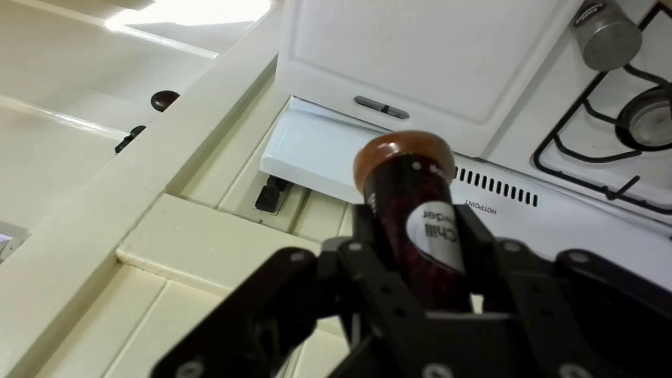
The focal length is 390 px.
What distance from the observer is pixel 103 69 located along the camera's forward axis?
849 mm

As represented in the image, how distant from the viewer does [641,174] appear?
0.539 m

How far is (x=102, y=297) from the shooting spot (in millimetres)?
414

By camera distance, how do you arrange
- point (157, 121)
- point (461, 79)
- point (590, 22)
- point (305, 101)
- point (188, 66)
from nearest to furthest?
point (590, 22), point (461, 79), point (305, 101), point (157, 121), point (188, 66)

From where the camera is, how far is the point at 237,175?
0.570 metres

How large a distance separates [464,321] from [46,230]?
491 mm

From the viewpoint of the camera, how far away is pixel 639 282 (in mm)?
107

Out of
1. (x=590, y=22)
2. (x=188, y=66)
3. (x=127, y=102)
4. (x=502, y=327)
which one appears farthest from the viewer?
(x=188, y=66)

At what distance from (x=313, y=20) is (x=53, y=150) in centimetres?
53.7

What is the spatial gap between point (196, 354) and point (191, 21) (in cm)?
116.1

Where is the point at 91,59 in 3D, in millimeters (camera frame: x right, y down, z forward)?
(-555, -295, 865)

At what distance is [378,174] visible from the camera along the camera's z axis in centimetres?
16.7

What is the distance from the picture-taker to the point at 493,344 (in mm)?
87

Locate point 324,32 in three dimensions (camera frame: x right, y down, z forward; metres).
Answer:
(-0.017, -0.181, 0.442)

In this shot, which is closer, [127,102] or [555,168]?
[555,168]

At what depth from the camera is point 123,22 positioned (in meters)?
0.994

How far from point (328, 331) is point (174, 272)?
18.7 centimetres

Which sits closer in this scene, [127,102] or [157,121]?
[157,121]

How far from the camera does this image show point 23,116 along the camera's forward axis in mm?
713

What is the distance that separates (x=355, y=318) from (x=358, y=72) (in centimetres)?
39.9

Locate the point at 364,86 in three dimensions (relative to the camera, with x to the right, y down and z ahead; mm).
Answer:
(31, -128, 477)

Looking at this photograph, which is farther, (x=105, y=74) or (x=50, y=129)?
(x=105, y=74)

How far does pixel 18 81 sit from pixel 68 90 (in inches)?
3.85
